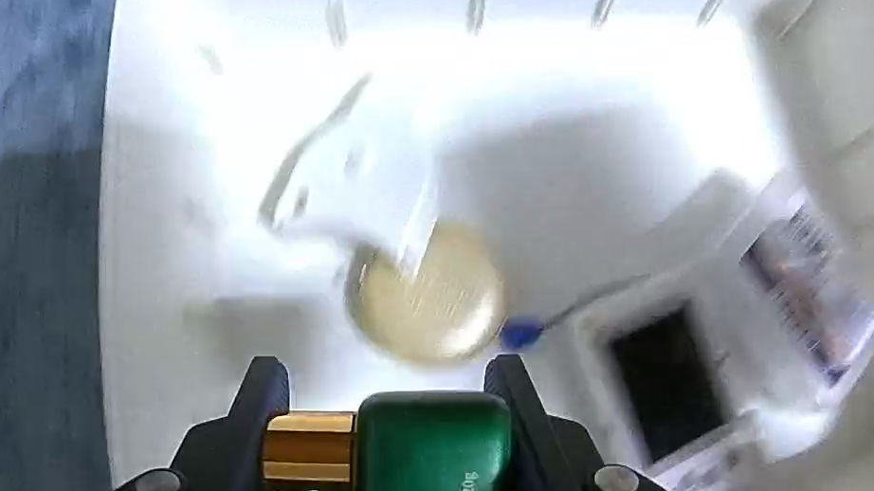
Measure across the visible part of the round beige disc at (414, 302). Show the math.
Actual size ≈ 5.6 cm
Edges: (353, 322), (500, 276)
Size in pixels = sqrt((500 - 353)^2 + (322 - 276)^2) = 154 px
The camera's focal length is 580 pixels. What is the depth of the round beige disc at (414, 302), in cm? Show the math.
Distance from the camera = focal length * actual size / size in pixels = 580 * 5.6 / 154 = 21.1 cm
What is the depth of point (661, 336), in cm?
18.7
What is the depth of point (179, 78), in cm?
20.2
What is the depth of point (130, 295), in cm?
15.1
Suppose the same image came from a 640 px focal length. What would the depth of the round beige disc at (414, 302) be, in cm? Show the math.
Distance from the camera = focal length * actual size / size in pixels = 640 * 5.6 / 154 = 23.3 cm
